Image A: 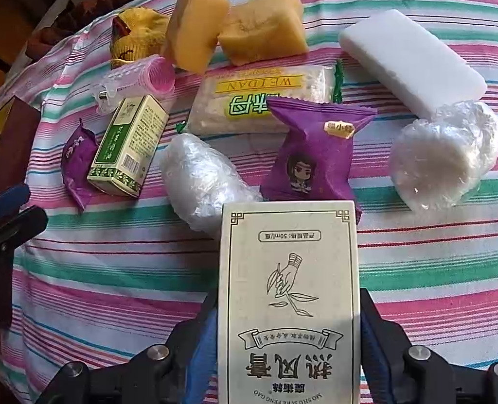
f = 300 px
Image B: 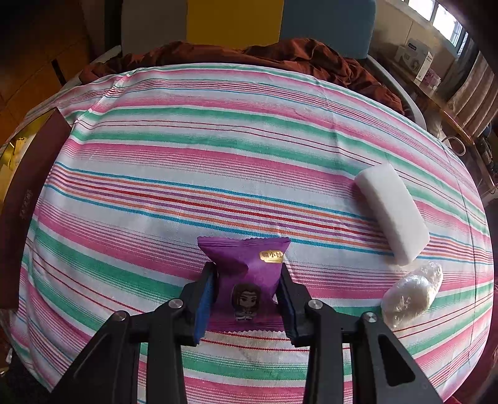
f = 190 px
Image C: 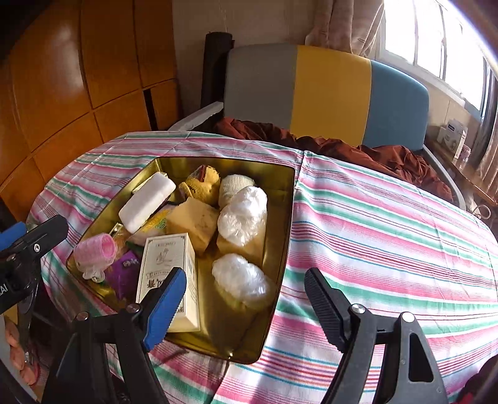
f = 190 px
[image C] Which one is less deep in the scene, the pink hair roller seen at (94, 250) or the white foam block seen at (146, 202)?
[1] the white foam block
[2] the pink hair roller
2
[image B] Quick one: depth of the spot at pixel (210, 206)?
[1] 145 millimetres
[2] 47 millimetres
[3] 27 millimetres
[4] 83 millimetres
1
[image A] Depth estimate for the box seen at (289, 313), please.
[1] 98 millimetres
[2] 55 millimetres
1
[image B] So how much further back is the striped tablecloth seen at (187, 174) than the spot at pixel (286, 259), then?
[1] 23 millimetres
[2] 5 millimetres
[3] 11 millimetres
1
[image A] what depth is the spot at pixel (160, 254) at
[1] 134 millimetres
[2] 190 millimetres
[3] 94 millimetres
2
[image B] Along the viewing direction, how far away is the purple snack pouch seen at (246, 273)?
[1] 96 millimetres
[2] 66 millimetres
1
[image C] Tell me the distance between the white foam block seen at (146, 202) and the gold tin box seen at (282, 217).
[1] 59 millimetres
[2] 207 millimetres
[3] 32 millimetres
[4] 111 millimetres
2
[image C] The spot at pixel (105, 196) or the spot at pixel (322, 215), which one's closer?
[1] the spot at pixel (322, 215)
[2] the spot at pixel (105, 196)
1
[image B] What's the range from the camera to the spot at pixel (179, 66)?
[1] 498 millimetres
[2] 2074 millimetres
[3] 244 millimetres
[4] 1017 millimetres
3
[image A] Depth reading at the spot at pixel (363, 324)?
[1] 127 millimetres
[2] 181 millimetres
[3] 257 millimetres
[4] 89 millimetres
4
